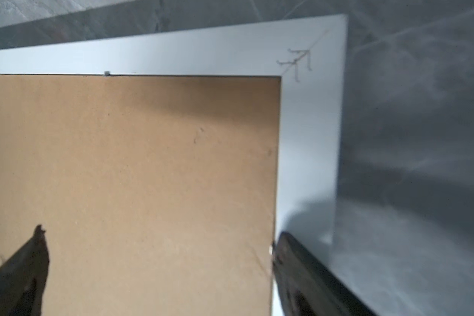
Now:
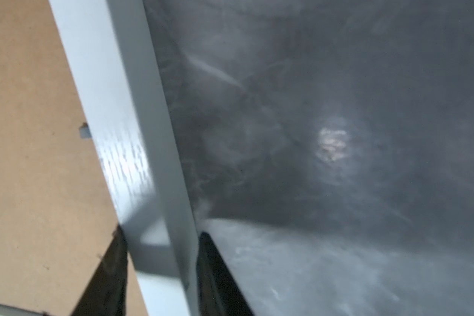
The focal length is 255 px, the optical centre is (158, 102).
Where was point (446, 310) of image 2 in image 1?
out of view
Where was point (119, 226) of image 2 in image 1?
moved
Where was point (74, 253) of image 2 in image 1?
out of view
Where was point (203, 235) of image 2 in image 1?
on the gripper
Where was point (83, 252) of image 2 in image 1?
out of view
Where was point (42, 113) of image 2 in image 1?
out of view
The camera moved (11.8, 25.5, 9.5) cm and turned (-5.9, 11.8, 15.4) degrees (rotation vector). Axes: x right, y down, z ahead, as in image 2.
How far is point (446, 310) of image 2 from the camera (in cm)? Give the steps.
Match in image 1: out of view, so can't triangulate
Depth by eye ≈ 8.4 cm
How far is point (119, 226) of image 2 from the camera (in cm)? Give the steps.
Match in image 1: it moved, so can't triangulate
Depth by eye ≈ 9.0 cm
